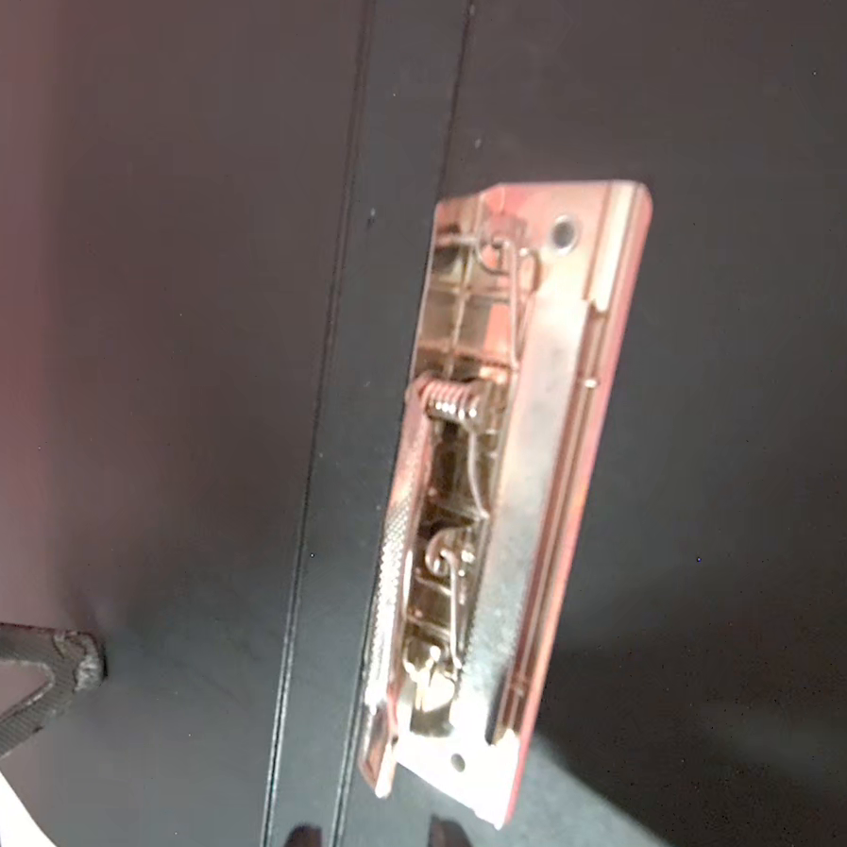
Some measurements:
Input: check: width of the metal clip at [535, 248] < 6 cm?
Options: Yes | No
Output: Yes
Input: Guess the length of the metal clip at [535, 248].
Options: 42 cm | 10 cm | 21 cm
Output: 10 cm
Input: Give the depth of the metal clip at [535, 248] relative to the camera.
Options: 20 cm | 5 cm | 2 cm | 10 cm
Output: 10 cm
